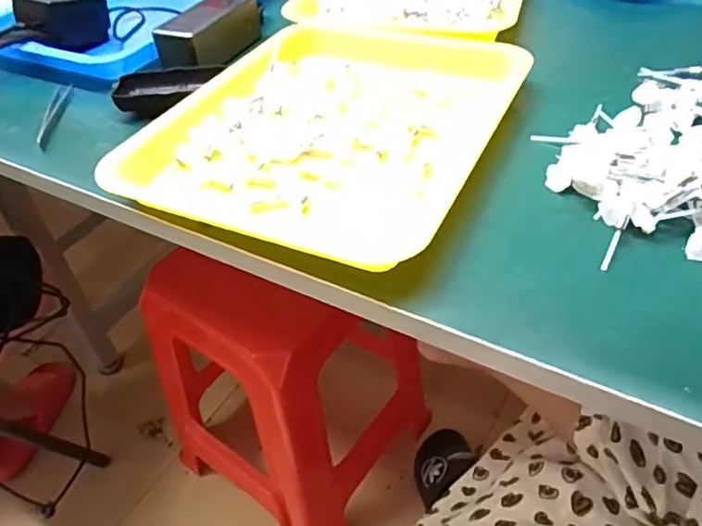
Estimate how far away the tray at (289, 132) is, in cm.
48.2
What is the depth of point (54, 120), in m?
0.54
